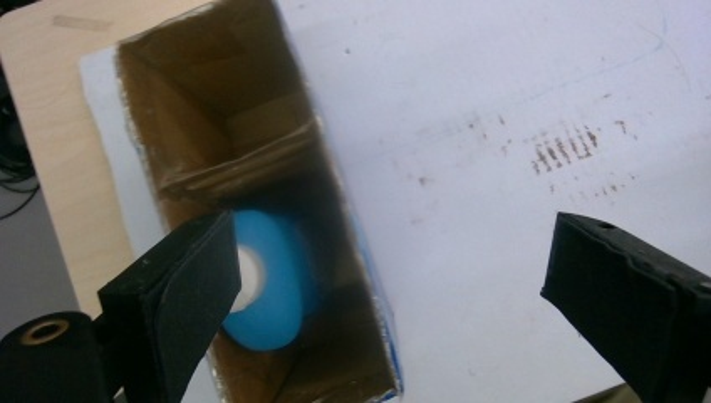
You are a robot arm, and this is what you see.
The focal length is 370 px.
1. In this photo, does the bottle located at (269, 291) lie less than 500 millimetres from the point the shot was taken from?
Yes.
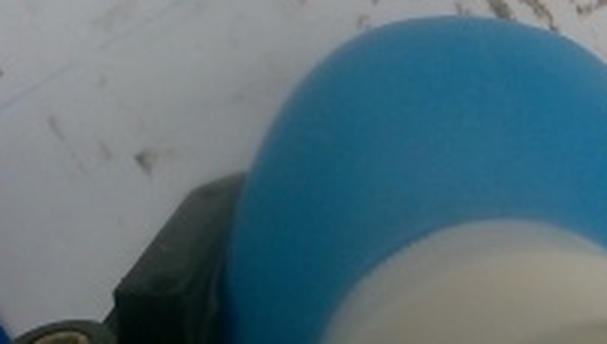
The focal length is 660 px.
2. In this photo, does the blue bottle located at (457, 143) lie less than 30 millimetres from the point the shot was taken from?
No.
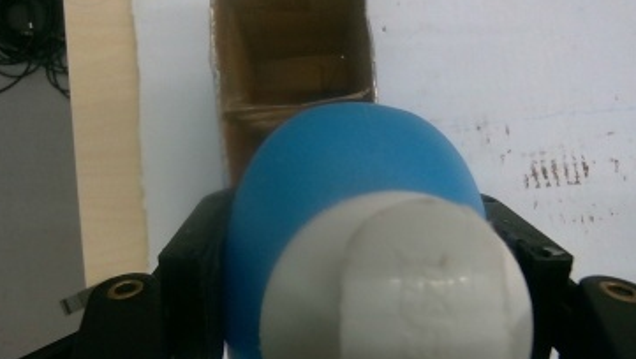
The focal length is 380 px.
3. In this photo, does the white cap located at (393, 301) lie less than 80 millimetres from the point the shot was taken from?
Yes.
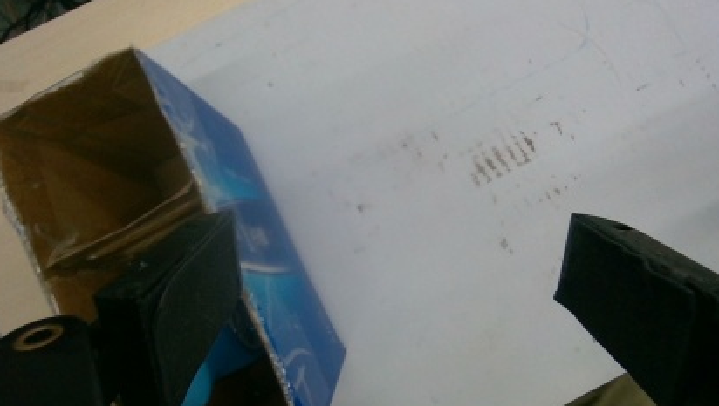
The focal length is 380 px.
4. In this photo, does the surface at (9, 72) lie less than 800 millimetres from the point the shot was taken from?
Yes.
